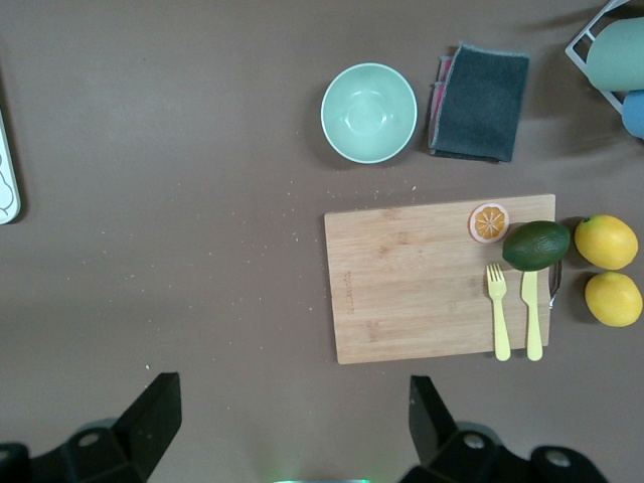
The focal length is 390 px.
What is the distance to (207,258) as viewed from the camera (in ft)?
1.92

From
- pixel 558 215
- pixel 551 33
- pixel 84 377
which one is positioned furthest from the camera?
pixel 84 377

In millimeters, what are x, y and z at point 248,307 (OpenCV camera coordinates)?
(-118, 99, 601)

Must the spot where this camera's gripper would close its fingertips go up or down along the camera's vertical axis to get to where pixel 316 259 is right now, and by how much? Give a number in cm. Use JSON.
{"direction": "up", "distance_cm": 3.6}

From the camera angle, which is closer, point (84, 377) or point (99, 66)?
point (99, 66)

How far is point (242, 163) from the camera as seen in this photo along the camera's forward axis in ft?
1.81

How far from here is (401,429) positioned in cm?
64.6

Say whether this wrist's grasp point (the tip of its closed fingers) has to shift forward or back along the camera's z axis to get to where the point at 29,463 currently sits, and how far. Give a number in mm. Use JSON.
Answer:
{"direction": "back", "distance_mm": 60}

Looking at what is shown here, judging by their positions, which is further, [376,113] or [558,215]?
[558,215]

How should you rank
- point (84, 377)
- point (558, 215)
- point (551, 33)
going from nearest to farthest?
1. point (551, 33)
2. point (558, 215)
3. point (84, 377)

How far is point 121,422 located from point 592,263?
62.1cm

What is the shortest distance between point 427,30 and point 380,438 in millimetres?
626

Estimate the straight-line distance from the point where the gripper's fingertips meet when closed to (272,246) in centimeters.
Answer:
42.4

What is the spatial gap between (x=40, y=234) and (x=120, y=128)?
20.6 cm

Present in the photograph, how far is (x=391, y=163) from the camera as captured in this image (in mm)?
550

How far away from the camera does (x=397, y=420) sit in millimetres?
642

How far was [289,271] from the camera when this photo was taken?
0.59 meters

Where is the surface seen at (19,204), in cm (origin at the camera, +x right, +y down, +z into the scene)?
(-44.4, -5.6, 56.2)

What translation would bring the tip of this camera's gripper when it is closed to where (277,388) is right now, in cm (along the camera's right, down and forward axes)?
(-6.6, 17.7, 46.8)

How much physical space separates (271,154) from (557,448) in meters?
0.50

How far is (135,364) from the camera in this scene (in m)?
0.62

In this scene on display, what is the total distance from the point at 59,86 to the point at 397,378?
2.152 feet

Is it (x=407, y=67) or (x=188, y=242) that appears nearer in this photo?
(x=407, y=67)

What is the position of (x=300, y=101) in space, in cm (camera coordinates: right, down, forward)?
(-3.3, -19.5, 53.3)

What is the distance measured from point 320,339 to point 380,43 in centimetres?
43.5

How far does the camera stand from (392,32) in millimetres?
512

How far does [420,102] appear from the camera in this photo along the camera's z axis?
53.1 centimetres
